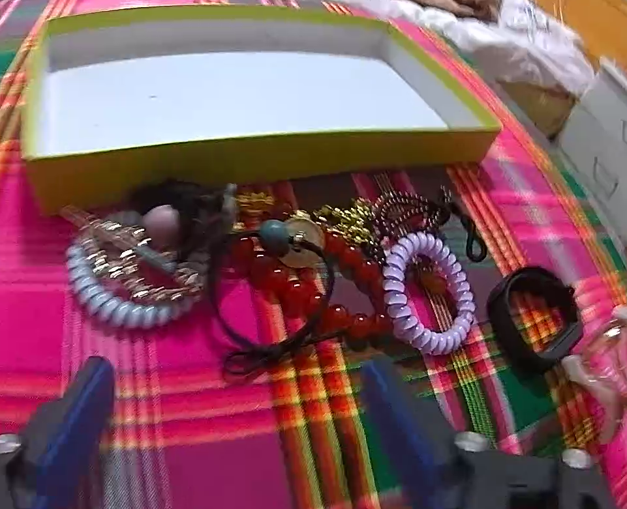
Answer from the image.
<question>Is the yellow-green box seen at (x=265, y=163) out past 7.6 centimetres from the camera?
(a) No
(b) Yes</question>
<answer>(b) Yes</answer>
<question>Is the plaid cloth seen at (x=181, y=482) out past 5.1 centimetres from the camera?
(a) Yes
(b) No</question>
<answer>(a) Yes</answer>
<question>Is the spot at pixel (x=292, y=459) out past 7.9 centimetres from the camera?
(a) Yes
(b) No</question>
<answer>(a) Yes</answer>
<question>Is the spot at pixel (x=529, y=283) out past 40 centimetres from the camera?
(a) No
(b) Yes</question>
<answer>(a) No</answer>
<question>Is the spot at pixel (x=49, y=253) out past 9 centimetres from the camera?
(a) No
(b) Yes</question>
<answer>(b) Yes</answer>
